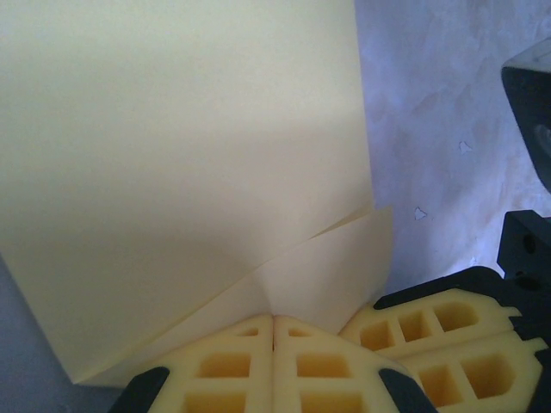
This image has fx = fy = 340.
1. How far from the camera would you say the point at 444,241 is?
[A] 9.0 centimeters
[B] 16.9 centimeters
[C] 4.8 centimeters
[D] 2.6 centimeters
[B] 16.9 centimeters
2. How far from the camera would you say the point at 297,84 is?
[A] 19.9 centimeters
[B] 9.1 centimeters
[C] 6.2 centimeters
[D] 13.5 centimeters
[B] 9.1 centimeters
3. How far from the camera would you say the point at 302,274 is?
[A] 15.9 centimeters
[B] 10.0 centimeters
[B] 10.0 centimeters
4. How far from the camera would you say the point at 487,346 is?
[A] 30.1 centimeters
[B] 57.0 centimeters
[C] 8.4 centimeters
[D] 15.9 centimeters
[C] 8.4 centimeters
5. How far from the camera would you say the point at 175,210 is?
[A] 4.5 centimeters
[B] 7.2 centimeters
[B] 7.2 centimeters
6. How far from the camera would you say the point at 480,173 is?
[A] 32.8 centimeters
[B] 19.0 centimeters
[B] 19.0 centimeters
